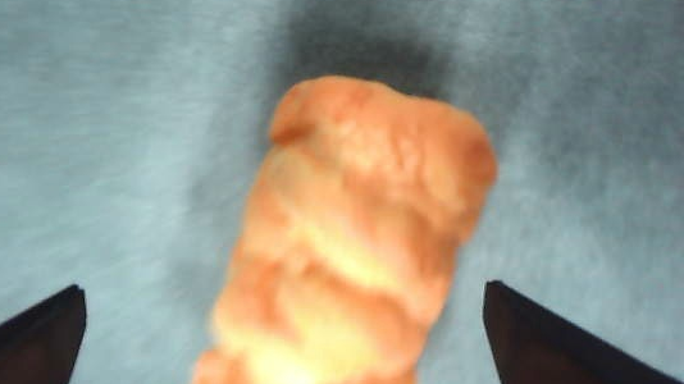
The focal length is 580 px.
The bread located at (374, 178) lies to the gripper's right.
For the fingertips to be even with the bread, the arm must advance one centimetre.
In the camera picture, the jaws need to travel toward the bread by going up.
